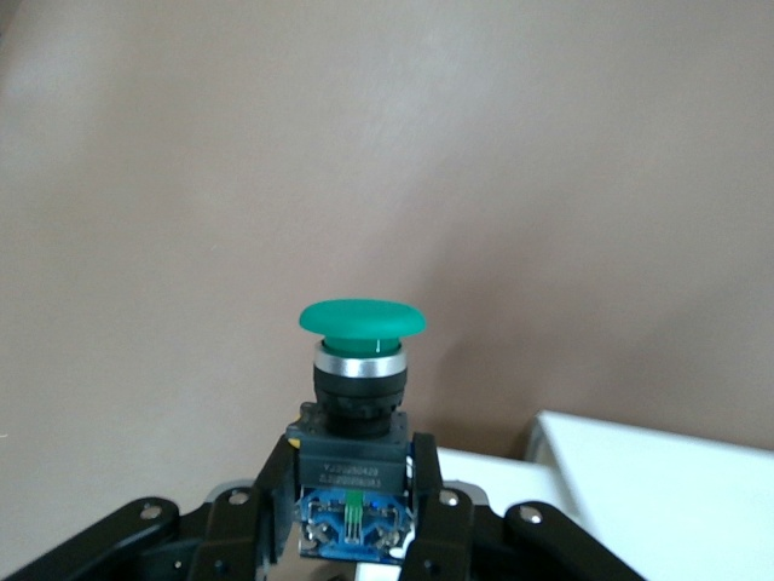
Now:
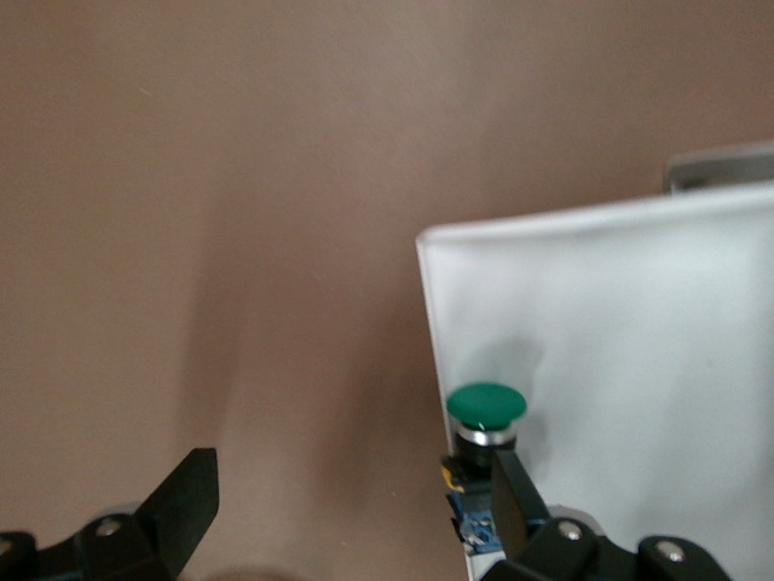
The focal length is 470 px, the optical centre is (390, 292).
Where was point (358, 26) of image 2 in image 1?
[376, 259]
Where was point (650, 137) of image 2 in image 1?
[535, 388]
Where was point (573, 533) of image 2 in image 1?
on the gripper
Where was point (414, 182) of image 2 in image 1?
hidden
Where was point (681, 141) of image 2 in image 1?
[552, 396]
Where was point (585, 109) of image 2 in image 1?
[502, 359]
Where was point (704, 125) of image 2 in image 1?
[568, 392]
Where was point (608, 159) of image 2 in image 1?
[507, 392]
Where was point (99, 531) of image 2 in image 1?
on the gripper
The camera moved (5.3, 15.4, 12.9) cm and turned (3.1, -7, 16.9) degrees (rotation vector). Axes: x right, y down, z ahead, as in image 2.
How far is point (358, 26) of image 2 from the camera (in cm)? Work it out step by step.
Same point in image 1: (376, 259)
Lens distortion: small
With the camera's turn undone = (376, 259) rotated by (-3.1, 7, -16.9) degrees = (427, 281)
Disparity in y = 281 − 26 = 255 px
Pixels from centre = 281 − 292 = -11 px
Depth = (focal length × move down − pixels from centre × move ahead) / disparity = (470 × 15.4 − (-11) × 12.9) / 255 = (7238 − (-141.9)) / 255 = 7379.9 / 255 = 28.9 cm
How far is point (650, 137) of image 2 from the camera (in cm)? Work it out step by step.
Same point in image 1: (535, 388)
Lens distortion: small
With the camera's turn undone = (535, 388) rotated by (-3.1, 7, -16.9) degrees = (629, 362)
Disparity in y = 362 − 137 = 225 px
Pixels from centre = 362 − 292 = 70 px
Depth = (focal length × move down − pixels from centre × move ahead) / disparity = (470 × 15.4 − 70 × 12.9) / 225 = (7238 − 903) / 225 = 6335 / 225 = 28.2 cm
